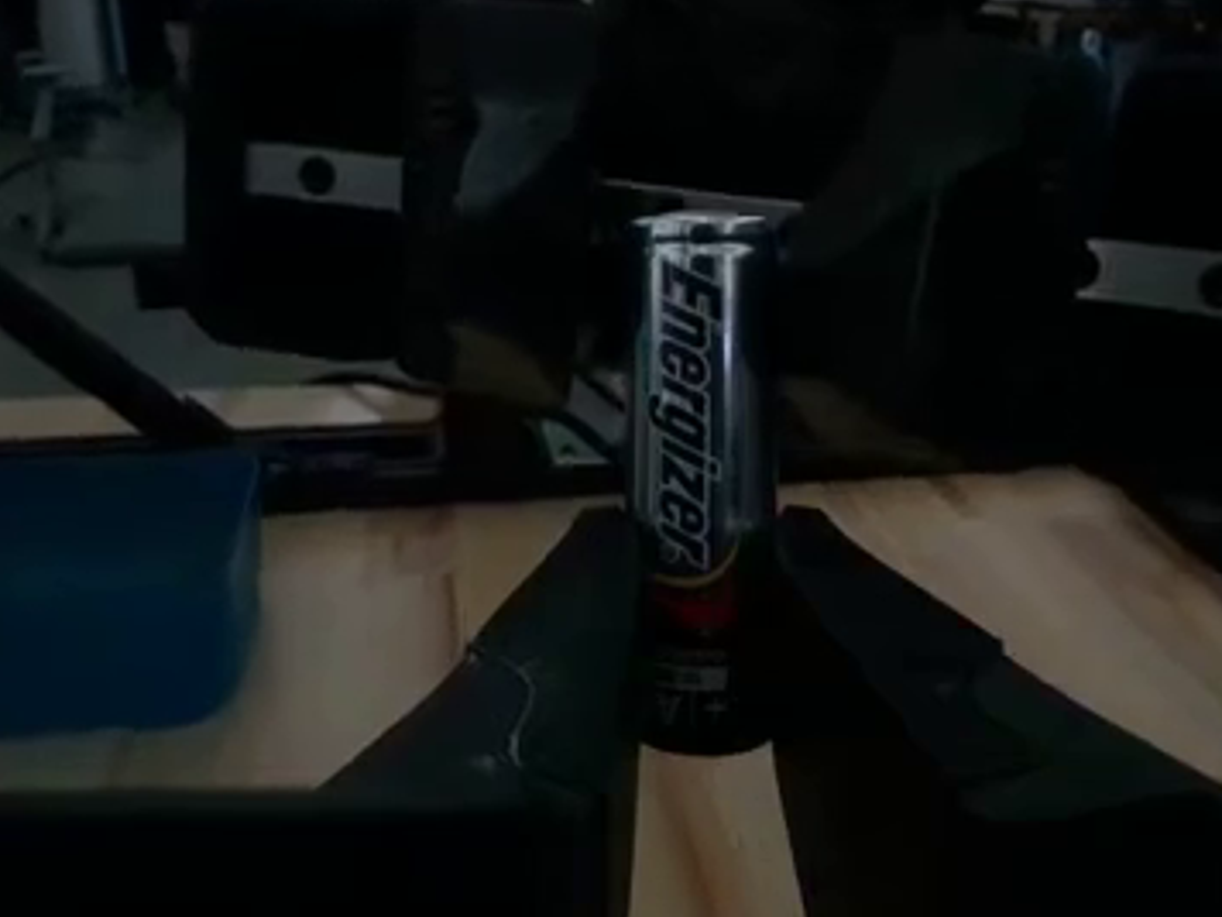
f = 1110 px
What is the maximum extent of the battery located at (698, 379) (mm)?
~49 millimetres
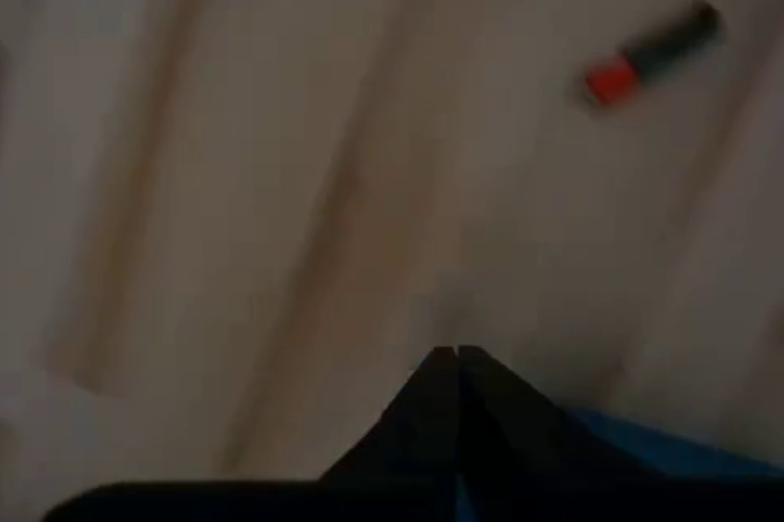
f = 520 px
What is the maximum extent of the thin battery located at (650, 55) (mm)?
~53 millimetres
